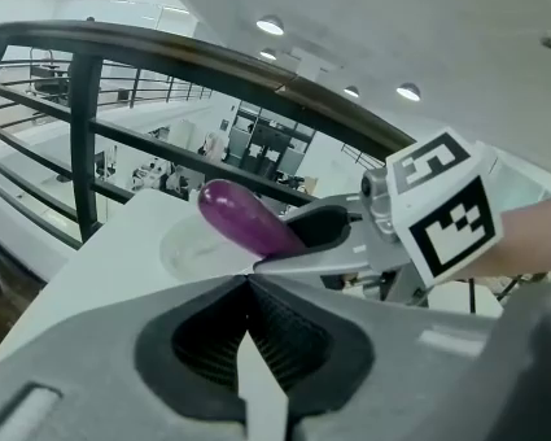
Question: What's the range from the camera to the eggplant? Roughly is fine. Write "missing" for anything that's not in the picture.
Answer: Maybe 164 mm.

